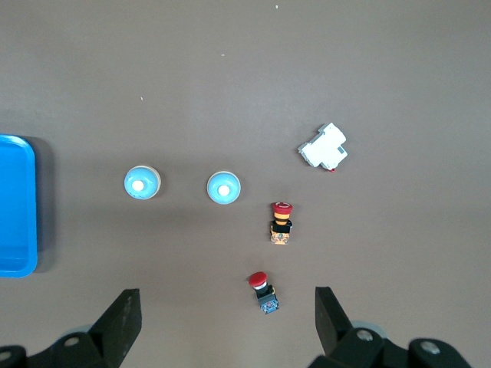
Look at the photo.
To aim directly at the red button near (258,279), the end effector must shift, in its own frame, down.
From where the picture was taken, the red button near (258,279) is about 592 millimetres away.
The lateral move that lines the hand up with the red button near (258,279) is 37 millimetres to the right.
